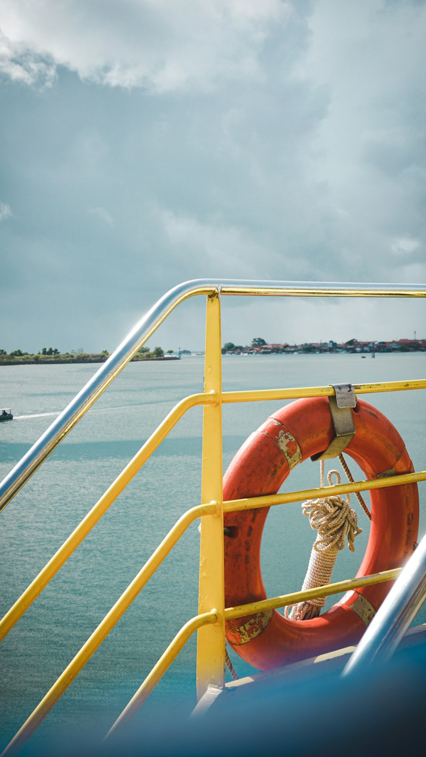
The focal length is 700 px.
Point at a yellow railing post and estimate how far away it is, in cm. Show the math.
Position in the image: (215, 521)
Endpoints: (200, 696), (215, 293)
Size in pixels = √((215 − 200)² + (696 − 293)²) = 403 px
Actual size ≈ 89.6 cm
Depth = focal length × actual size ÷ size in pixels = 700 × 89.6 ÷ 403 = 155.6 cm
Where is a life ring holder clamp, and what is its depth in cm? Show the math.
Position in the image: (340, 420)
Endpoints: (329, 459), (347, 384)
Size in pixels = √((347 − 329)² + (459 − 384)²) = 77 px
Actual size ≈ 20.2 cm
Depth = focal length × actual size ÷ size in pixels = 700 × 20.2 ÷ 77 = 183.6 cm
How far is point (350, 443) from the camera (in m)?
1.890
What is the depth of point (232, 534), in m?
1.717
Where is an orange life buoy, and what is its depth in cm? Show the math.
Position in the image: (248, 525)
Endpoints: (276, 665), (360, 400)
Size in pixels = √((360 − 276)² + (665 − 400)²) = 278 px
Actual size ≈ 72.4 cm
Depth = focal length × actual size ÷ size in pixels = 700 × 72.4 ÷ 278 = 182.3 cm
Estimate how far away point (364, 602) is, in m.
1.964
